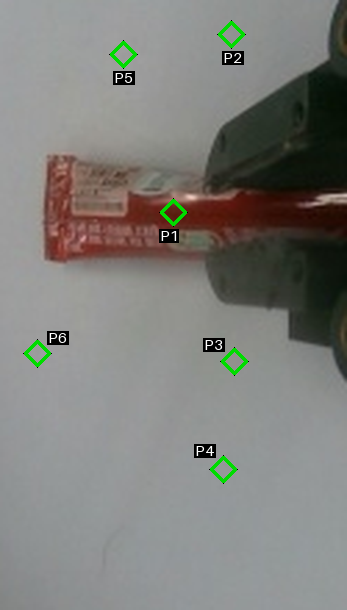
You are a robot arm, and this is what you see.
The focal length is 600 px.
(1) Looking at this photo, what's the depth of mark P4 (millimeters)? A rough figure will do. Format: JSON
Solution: {"result_mm": 132}
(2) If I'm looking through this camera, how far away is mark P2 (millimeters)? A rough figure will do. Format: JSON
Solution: {"result_mm": 137}
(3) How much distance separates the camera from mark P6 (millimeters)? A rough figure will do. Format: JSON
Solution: {"result_mm": 167}
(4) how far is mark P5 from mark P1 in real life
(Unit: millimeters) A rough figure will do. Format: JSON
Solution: {"result_mm": 68}
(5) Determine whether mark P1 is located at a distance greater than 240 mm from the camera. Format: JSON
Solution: {"result": false}
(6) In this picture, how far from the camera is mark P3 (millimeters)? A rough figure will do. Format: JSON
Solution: {"result_mm": 132}
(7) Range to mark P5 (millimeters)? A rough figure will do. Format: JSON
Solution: {"result_mm": 156}
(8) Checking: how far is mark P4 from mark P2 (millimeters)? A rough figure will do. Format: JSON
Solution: {"result_mm": 99}
